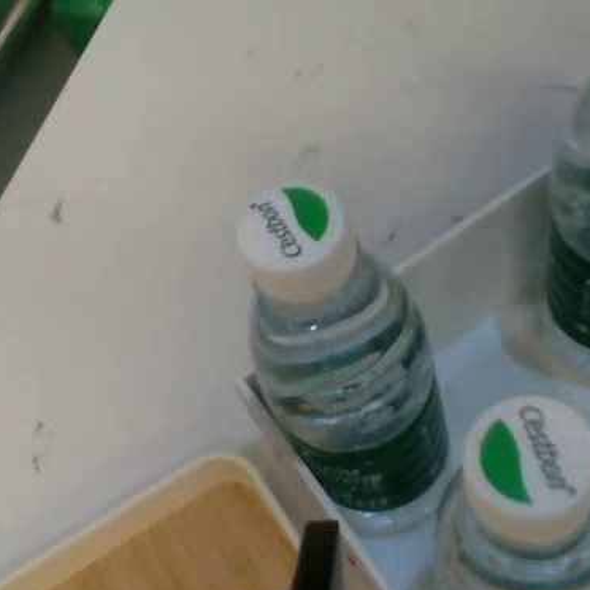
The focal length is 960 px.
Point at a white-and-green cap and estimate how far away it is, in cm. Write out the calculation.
Location: (530, 459)
Endpoints: (532, 397), (532, 546)
Apparent span = 546 - 397 = 149 px
Real span ~ 3.6 cm
Depth = focal length * real span / apparent span = 960 * 3.6 / 149 = 23.2 cm
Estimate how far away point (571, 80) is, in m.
0.522
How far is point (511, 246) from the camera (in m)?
0.416
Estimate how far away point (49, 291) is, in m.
0.511
